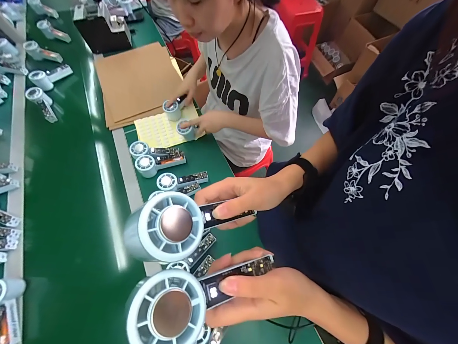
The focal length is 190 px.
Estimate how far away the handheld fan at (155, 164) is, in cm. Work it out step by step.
Endpoints: (137, 171), (182, 152)
True size: about 15.9 cm
Size in the image = sqrt((182 - 137)^2 + (171 - 152)^2) = 49 px
Distance from the camera = focal length * true size / size in the image = 190 * 15.9 / 49 = 61.7 cm
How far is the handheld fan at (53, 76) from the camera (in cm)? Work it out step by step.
Endpoints: (30, 81), (73, 72)
True size: about 18.3 cm
Size in the image = sqrt((73 - 30)^2 + (81 - 72)^2) = 44 px
Distance from the camera = focal length * true size / size in the image = 190 * 18.3 / 44 = 79.0 cm
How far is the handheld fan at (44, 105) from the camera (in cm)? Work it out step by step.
Endpoints: (28, 88), (57, 120)
True size: about 16.7 cm
Size in the image = sqrt((57 - 28)^2 + (120 - 88)^2) = 43 px
Distance from the camera = focal length * true size / size in the image = 190 * 16.7 / 43 = 73.8 cm
